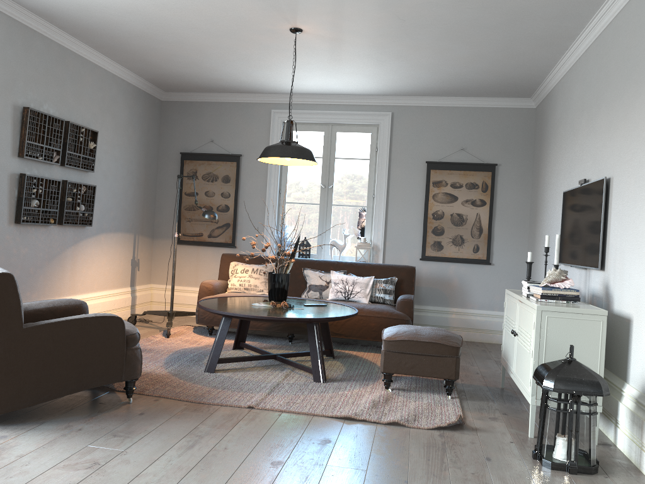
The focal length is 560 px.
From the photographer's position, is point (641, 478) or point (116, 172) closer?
point (641, 478)

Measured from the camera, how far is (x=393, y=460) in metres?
2.73

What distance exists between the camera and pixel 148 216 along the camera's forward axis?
684cm

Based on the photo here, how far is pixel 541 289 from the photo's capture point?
135 inches

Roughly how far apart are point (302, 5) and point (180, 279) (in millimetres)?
3964

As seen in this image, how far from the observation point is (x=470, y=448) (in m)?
2.96

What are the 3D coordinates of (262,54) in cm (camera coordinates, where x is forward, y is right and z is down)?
(522, -56, -172)

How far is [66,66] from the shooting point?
511cm

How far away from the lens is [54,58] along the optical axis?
16.2 ft

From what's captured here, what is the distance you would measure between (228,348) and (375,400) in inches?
72.7

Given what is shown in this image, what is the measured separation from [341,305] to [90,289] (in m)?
2.67

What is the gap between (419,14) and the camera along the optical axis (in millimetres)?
4092

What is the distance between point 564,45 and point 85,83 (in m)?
4.35

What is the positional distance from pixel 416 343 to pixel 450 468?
123cm

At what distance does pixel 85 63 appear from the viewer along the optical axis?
5.40 m

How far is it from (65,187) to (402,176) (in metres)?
3.56

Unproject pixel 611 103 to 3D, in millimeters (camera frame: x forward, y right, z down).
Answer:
(3693, 1914, -890)

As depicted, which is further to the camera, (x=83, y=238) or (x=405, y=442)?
(x=83, y=238)

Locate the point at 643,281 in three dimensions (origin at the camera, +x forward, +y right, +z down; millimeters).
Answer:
(3006, 1727, 231)

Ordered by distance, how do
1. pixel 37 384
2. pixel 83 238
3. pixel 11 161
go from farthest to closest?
pixel 83 238 → pixel 11 161 → pixel 37 384

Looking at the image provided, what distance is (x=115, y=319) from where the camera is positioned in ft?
10.6

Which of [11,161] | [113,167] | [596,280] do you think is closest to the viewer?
[596,280]

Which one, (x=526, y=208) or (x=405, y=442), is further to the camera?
(x=526, y=208)
